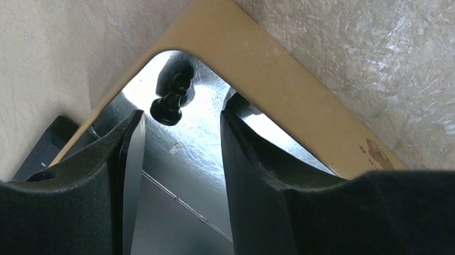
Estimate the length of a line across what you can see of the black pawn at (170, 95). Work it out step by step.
Real size ≈ 2.3 cm
Edge pixels: (163, 123), (176, 74)
Size in the image = sqrt((176 - 163)^2 + (123 - 74)^2) = 51 px
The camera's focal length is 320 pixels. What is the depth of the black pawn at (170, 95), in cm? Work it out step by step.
Depth = focal length * real size / size in the image = 320 * 2.3 / 51 = 14.4 cm
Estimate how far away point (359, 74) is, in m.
0.125
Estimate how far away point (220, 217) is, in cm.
19.3
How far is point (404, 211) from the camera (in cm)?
3.1
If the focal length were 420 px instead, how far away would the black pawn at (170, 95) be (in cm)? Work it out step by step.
Depth = focal length * real size / size in the image = 420 * 2.3 / 51 = 18.9 cm
